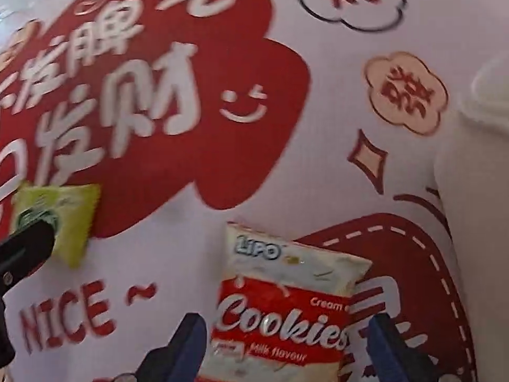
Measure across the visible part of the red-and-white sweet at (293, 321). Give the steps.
Actual size ≈ 5.7 cm
Endpoints: (218, 303), (347, 335)
Size in pixels = √((347 − 218)² + (335 − 303)²) = 133 px
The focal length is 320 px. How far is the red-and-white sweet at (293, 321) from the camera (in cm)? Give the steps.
Depth = focal length × actual size / size in pixels = 320 × 5.7 / 133 = 13.7 cm
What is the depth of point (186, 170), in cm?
16.4
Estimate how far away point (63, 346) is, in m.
0.157
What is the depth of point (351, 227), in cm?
15.1
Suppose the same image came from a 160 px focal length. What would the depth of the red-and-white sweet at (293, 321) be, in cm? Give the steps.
Depth = focal length × actual size / size in pixels = 160 × 5.7 / 133 = 6.9 cm
